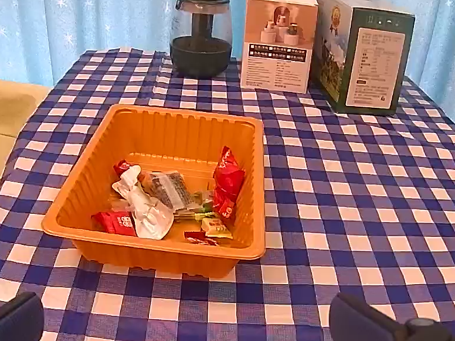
The Euclidean distance from the green box @ (363, 31) to the orange tray @ (155, 137) measures 39.9 centimeters.
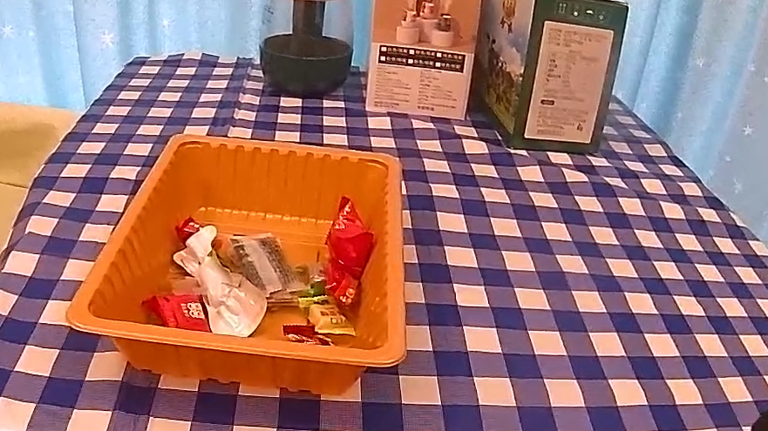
The Euclidean distance from the green box @ (551, 33) to the orange tray @ (285, 190) measures 36.5 centimeters.
